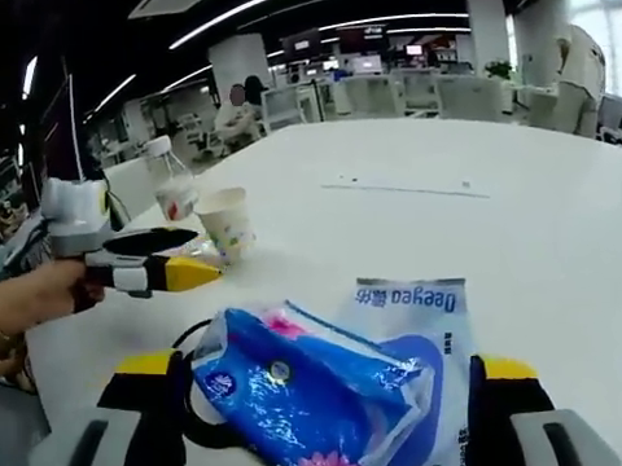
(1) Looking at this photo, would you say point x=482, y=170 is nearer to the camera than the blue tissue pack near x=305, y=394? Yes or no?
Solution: No.
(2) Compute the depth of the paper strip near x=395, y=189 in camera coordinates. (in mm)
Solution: 431 millimeters.
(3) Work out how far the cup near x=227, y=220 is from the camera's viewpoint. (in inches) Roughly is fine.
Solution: 12 inches.
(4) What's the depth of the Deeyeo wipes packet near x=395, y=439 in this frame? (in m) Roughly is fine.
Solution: 0.10 meters.
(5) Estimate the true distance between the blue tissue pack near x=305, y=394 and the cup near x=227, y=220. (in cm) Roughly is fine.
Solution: 22 centimeters.
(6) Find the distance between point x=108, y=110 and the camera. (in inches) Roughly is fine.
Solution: 165 inches.
